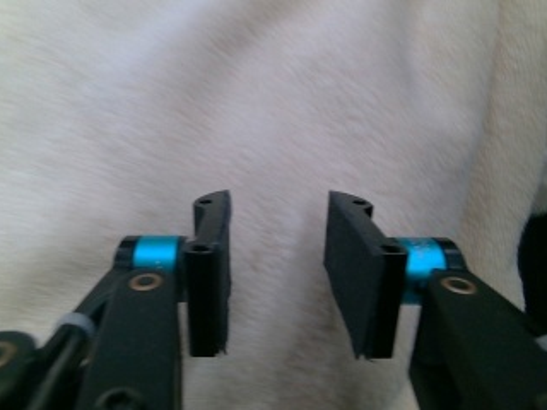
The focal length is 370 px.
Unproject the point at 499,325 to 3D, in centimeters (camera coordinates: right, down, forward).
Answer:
(3.7, 2.0, 6.4)

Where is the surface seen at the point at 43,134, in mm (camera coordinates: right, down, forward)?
(-88, -27, 135)

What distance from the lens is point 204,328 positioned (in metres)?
0.077

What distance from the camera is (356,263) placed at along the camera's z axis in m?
0.083

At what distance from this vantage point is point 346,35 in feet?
0.597

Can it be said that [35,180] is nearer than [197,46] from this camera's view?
Yes

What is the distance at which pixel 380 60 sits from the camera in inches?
6.89

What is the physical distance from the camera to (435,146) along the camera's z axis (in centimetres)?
15.5

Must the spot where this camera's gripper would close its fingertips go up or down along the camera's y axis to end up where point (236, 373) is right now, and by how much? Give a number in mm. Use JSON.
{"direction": "down", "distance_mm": 43}

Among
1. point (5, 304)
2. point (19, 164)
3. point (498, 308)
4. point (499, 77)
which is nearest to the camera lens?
point (498, 308)

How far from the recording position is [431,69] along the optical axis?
175 mm

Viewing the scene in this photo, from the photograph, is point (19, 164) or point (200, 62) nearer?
point (19, 164)

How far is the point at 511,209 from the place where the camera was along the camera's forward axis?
0.157m

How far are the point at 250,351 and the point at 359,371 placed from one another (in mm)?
33

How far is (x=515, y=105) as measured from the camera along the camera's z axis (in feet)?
0.574

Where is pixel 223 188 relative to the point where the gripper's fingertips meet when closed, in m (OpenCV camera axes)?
(-0.019, -0.013, 0.020)

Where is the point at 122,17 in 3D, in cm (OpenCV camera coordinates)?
(-7.1, -8.8, 16.9)

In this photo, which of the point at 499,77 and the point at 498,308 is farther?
the point at 499,77

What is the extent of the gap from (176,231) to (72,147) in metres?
0.053

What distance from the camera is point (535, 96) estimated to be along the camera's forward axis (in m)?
0.178

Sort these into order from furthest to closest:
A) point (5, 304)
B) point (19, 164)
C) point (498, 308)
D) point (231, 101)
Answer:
point (231, 101) > point (19, 164) > point (5, 304) > point (498, 308)

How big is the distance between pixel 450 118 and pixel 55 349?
0.163 metres

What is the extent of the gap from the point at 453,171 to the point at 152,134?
120 mm

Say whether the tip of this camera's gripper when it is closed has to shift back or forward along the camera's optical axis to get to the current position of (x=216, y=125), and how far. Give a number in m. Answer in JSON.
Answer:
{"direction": "forward", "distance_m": 0.033}

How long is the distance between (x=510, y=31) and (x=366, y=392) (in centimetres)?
18.3

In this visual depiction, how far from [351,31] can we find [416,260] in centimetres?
14.1

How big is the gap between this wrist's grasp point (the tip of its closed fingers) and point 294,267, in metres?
0.019
